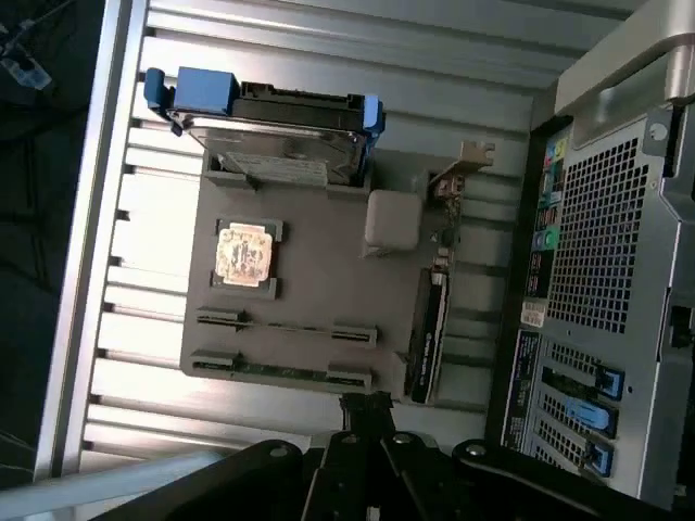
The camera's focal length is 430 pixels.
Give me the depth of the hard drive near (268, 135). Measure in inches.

Its depth is about 8.6 in.

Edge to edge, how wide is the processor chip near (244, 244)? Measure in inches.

Probably around 1.7 in.

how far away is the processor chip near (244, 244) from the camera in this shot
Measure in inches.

It's roughly 13.5 in from the lens.

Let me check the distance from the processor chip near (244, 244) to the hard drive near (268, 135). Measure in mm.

141 mm

